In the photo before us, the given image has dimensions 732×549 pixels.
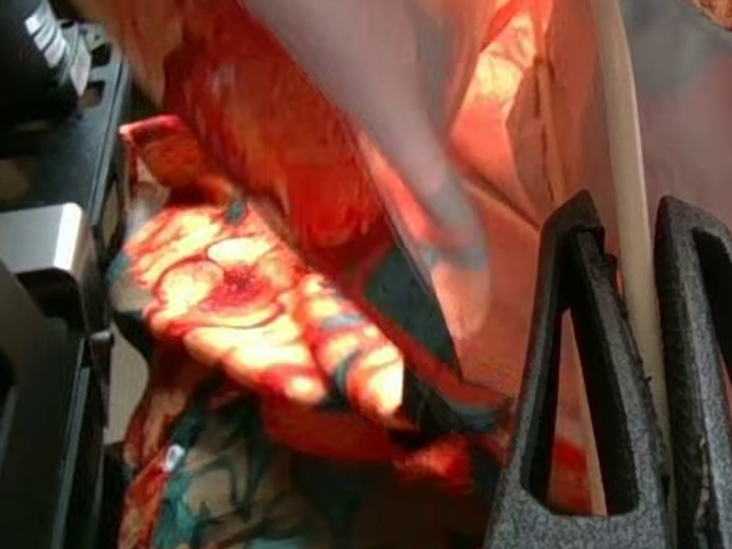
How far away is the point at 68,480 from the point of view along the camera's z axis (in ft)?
1.653

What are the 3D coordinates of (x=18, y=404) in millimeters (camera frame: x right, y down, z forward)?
(-157, 60, 474)

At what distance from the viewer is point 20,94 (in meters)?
0.701

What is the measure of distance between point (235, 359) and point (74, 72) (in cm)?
34.3

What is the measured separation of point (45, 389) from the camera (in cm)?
51.0

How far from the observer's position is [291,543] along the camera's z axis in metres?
0.395

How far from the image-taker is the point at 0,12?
0.659 m

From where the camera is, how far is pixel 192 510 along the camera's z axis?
42.1cm

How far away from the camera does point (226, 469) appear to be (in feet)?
1.396

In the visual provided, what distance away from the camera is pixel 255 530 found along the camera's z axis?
1.325 feet

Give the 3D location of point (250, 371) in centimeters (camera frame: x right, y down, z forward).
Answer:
(-5.2, 4.5, 45.4)

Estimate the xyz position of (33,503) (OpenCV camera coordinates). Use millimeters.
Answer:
(-149, 105, 469)

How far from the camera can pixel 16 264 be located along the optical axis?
1.870 ft
